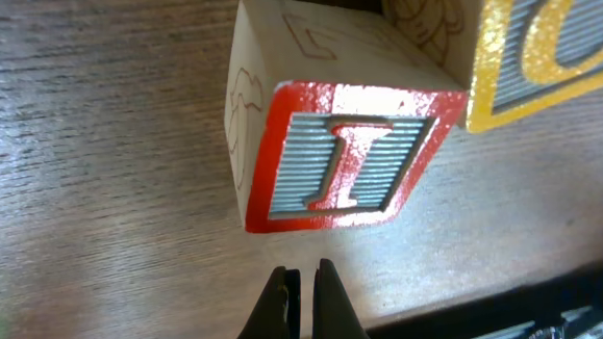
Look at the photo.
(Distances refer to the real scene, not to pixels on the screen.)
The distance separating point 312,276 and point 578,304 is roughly 249 millimeters.
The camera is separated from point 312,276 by 143 millimeters.
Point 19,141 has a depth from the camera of 68 millimeters.
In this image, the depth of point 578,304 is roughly 264 millimeters.
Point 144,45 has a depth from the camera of 61 millimeters.
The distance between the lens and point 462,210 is 136 millimeters.
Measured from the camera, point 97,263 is 102 millimeters away.
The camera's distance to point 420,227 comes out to 137 millimeters.
